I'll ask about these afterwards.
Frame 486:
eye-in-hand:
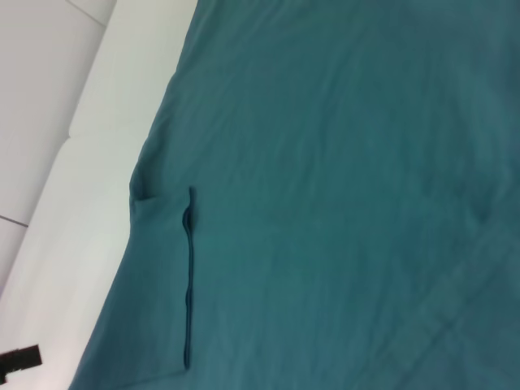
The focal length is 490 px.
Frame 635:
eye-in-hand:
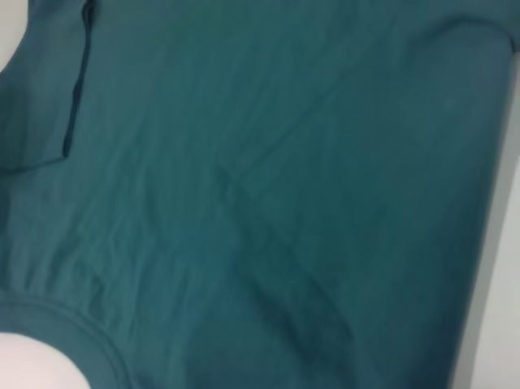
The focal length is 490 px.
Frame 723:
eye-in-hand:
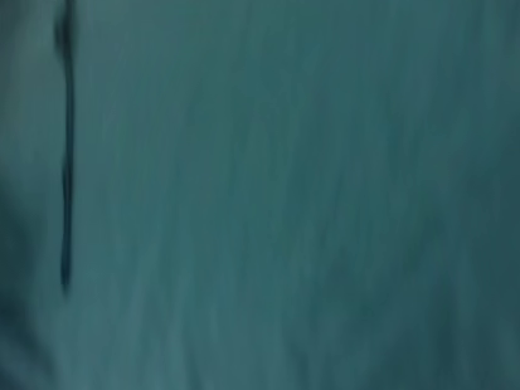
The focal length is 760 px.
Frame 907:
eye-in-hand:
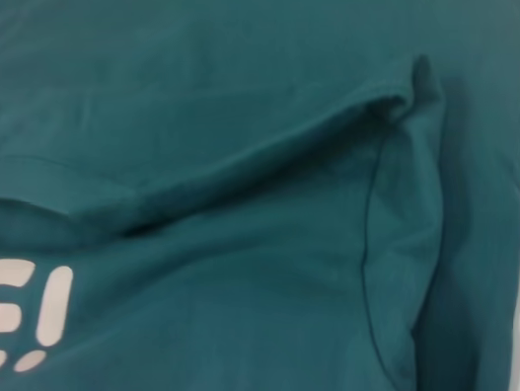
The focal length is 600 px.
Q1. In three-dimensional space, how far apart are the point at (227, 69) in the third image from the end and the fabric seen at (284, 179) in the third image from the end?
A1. ~102 millimetres

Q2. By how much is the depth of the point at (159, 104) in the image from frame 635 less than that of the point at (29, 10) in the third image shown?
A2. 150 millimetres

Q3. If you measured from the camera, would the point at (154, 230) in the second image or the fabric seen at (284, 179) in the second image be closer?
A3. the fabric seen at (284, 179) in the second image

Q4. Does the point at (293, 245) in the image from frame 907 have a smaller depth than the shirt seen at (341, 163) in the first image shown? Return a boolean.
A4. true

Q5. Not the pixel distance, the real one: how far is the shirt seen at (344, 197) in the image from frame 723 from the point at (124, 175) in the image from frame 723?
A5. ~149 millimetres

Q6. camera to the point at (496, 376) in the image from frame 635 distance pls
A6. ~194 millimetres

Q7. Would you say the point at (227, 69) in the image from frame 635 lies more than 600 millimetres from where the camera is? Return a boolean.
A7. false

